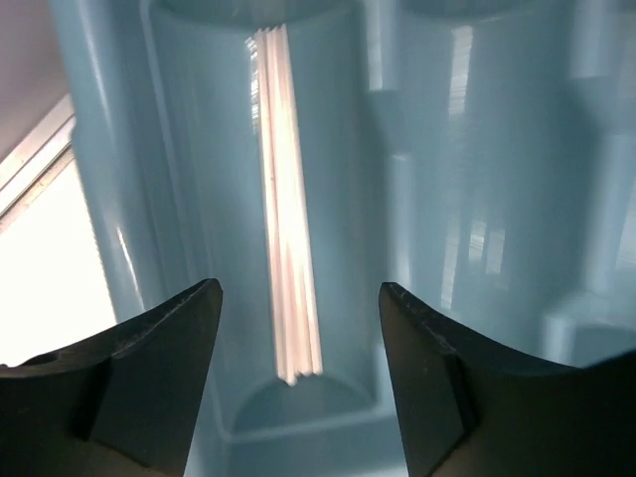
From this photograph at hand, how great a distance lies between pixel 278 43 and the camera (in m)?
0.22

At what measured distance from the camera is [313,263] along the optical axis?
0.26m

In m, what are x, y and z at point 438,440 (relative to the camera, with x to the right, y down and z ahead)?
(0.027, 0.042, 0.082)

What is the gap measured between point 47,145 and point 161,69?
0.10 m

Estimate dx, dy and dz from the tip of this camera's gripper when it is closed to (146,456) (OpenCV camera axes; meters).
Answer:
(-0.033, 0.031, -0.062)

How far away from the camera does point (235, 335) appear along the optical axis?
0.853 ft

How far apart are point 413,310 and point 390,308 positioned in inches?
0.87

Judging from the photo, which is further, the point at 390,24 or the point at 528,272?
the point at 528,272

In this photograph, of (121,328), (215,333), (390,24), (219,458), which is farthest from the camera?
(219,458)

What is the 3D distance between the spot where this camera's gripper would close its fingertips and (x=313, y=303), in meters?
0.12

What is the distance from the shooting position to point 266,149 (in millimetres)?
239

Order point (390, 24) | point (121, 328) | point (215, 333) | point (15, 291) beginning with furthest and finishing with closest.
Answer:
point (15, 291), point (390, 24), point (215, 333), point (121, 328)

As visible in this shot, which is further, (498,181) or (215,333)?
(498,181)

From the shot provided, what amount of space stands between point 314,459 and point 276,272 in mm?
116

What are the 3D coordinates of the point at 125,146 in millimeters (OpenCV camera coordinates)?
(-76, -39, 155)

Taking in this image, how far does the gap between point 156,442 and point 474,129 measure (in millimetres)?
245

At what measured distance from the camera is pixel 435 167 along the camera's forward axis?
0.26 meters

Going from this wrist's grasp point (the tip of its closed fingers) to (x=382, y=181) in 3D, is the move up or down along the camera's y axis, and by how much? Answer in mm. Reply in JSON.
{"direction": "up", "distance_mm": 48}

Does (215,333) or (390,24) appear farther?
(390,24)

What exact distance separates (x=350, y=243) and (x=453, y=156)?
90 mm

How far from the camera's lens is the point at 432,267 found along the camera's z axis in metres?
0.28

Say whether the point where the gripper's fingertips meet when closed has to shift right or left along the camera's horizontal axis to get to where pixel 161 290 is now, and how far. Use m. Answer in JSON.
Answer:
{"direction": "left", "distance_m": 0.064}

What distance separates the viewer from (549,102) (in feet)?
0.74

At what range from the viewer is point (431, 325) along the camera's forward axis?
97mm

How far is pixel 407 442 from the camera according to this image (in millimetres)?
108

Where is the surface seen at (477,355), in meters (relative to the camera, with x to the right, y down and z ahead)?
(0.033, 0.022, 0.077)

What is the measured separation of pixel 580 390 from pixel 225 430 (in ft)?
0.77
